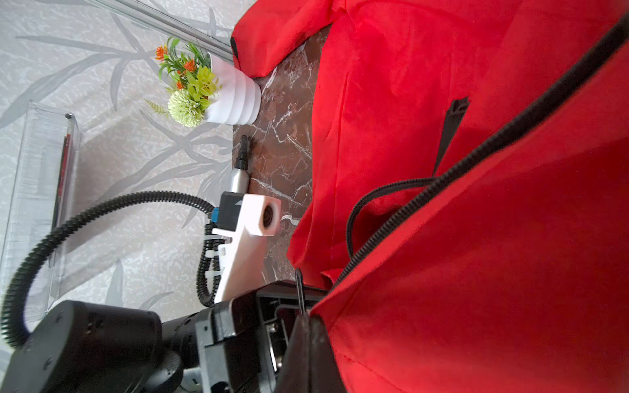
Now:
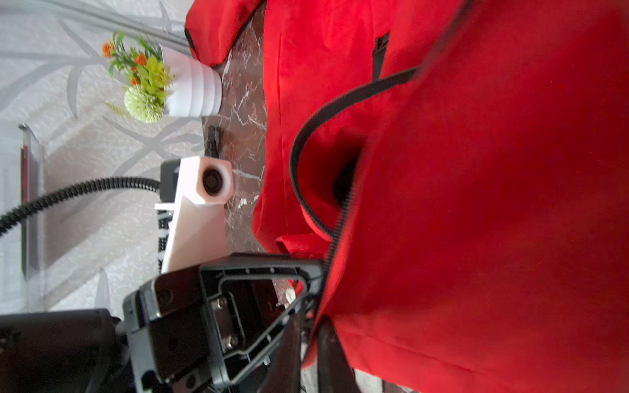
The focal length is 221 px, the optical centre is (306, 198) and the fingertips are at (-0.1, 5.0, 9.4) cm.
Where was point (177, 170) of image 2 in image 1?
[240, 204]
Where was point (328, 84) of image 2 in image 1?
[391, 131]
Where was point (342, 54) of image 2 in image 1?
[410, 106]
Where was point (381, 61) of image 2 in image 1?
[455, 125]
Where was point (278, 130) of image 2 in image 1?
[333, 171]
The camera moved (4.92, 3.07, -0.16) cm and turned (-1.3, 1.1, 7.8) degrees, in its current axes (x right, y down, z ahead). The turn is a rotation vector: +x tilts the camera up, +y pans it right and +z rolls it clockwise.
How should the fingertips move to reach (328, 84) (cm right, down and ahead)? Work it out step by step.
Match in image 1: (391, 131)
Lens distortion: small
Corrected for the turn = (391, 131) rotated by (1.3, -1.1, -7.8) degrees = (377, 115)
Disparity in x = 377 - 328 = 49 px
Pixels from centre = 377 - 306 = 71 px
Depth = (focal length × move right - pixels from centre × move ahead) / disparity = (221 × 4.92 - 71 × (-0.16)) / 49 = (1087.32 - (-11.36)) / 49 = 1098.68 / 49 = 22.4 cm
Right of the camera ≈ 2.3 cm
Down from the camera ≈ -10.8 cm
From the fingertips = (right, down, depth) - fingertips = (2.3, -10.8, 22.4) - (-0.1, 5.0, 9.4) = (2.4, -15.8, 13.0) cm
Between the fingers? no
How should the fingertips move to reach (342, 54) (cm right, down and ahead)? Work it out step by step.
Match in image 1: (410, 106)
Lens distortion: small
Corrected for the turn = (410, 106) rotated by (1.3, -1.1, -7.8) degrees = (392, 88)
Disparity in x = 392 - 342 = 50 px
Pixels from centre = 392 - 306 = 86 px
Depth = (focal length × move right - pixels from centre × move ahead) / disparity = (221 × 4.92 - 86 × (-0.16)) / 50 = (1087.32 - (-13.76)) / 50 = 1101.08 / 50 = 22.0 cm
Right of the camera ≈ 3.6 cm
Down from the camera ≈ -13.4 cm
From the fingertips = (right, down, depth) - fingertips = (3.6, -13.4, 22.0) - (-0.1, 5.0, 9.4) = (3.7, -18.4, 12.6) cm
Between the fingers? no
